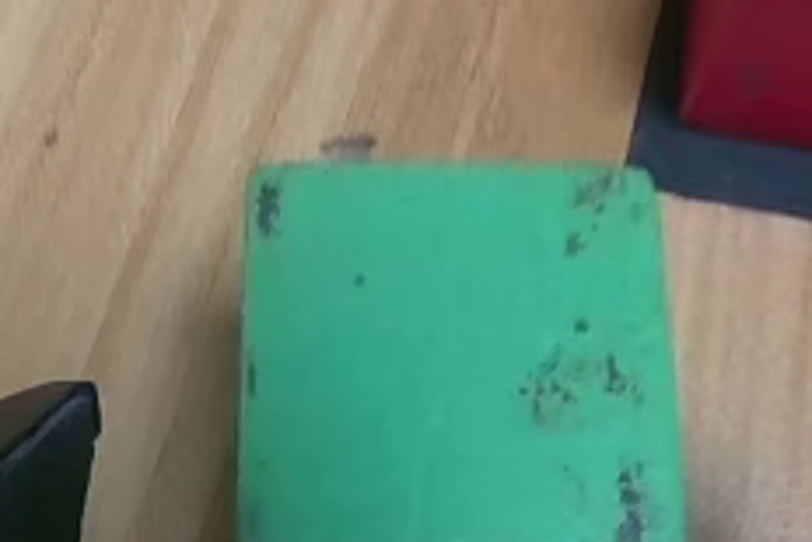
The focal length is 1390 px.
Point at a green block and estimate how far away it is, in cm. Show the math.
Position in the image: (460, 431)
Opposite edges: (243, 405), (677, 405)
Size in the image = 677 − 243 = 434 px
Physical size ≈ 3.8 cm
Distance from the camera = focal length × physical size / size in the image = 1390 × 3.8 / 434 = 12.2 cm
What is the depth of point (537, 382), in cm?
12.3
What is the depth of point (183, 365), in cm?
16.5
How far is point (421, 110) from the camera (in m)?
0.179
